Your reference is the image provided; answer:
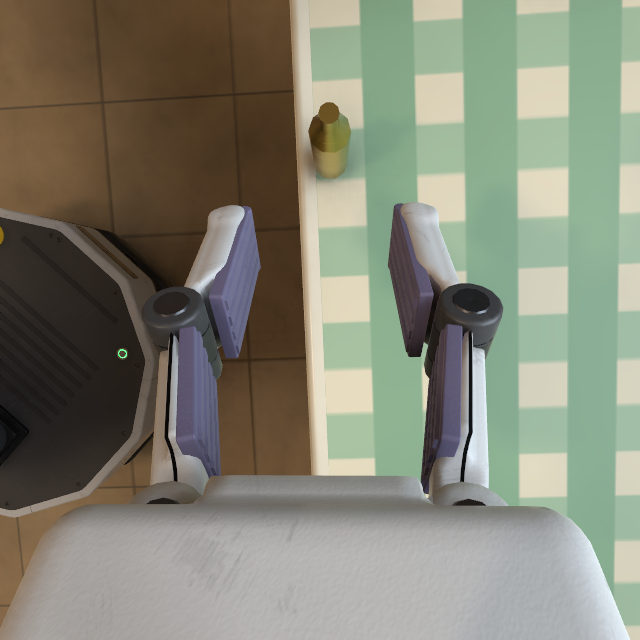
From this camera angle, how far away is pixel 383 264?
227mm

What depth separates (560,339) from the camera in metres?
0.227

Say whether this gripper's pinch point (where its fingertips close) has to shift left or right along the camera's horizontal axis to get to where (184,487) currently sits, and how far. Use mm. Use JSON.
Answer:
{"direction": "left", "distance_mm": 23}

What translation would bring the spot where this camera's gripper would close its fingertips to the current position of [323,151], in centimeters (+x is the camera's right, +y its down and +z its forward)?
(0.1, -5.2, 4.4)

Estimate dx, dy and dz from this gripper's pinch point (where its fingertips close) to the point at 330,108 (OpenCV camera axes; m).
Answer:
(0.003, -0.060, 0.025)

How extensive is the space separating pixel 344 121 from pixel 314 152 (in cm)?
2.1

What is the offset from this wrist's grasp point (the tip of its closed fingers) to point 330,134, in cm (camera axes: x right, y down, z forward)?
(0.3, -5.5, 3.5)

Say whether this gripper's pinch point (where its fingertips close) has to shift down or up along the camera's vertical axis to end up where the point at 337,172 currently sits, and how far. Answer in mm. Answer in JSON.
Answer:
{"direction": "up", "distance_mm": 55}

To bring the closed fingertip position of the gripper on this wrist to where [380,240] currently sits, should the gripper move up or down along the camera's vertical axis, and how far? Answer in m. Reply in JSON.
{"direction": "up", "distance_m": 0.023}

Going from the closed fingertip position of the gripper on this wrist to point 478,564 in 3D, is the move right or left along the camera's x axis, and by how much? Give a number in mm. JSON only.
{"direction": "right", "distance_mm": 17}

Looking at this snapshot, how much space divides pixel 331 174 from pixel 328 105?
0.057 meters

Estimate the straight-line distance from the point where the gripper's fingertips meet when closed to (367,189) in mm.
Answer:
104

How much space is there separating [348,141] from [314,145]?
1.5cm

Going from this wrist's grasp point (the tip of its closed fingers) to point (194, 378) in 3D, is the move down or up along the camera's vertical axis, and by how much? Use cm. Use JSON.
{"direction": "down", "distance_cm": 3.1}

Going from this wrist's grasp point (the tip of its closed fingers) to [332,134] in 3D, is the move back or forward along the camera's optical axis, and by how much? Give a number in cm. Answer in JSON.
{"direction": "forward", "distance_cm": 3.5}

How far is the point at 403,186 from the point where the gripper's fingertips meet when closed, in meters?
0.110

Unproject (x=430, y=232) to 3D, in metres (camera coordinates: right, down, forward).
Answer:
(0.032, -0.025, 0.123)

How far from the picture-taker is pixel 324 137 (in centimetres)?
17.2

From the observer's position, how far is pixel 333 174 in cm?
21.6

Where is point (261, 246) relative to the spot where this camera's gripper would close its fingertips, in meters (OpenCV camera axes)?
(-0.135, -0.150, 0.850)
